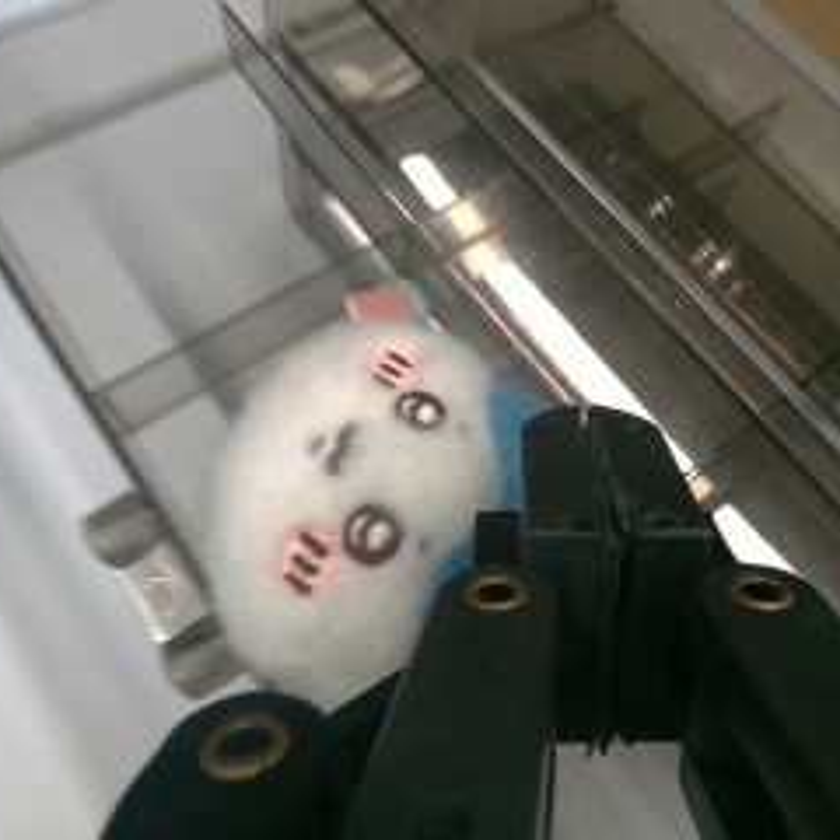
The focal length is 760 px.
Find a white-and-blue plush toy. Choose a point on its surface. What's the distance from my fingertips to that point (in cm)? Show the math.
Where the fingertips would meet: at (579, 478), depth ≈ 11.2 cm
White-and-blue plush toy: at (376, 442), depth ≈ 9.8 cm
Forward = object depth − fingertip depth = 9.8 − 11.2 = -1.4 cm
Right of the fingertips ≈ -2.7 cm
Down from the fingertips ≈ -0.6 cm
Total distance = √(forward² + right² + down²) = √((-1.4)² + (-2.7)² + (-0.6)²) = 3.1 cm
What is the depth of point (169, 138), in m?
0.26
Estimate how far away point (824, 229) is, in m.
0.25
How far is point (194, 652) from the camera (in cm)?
11.0
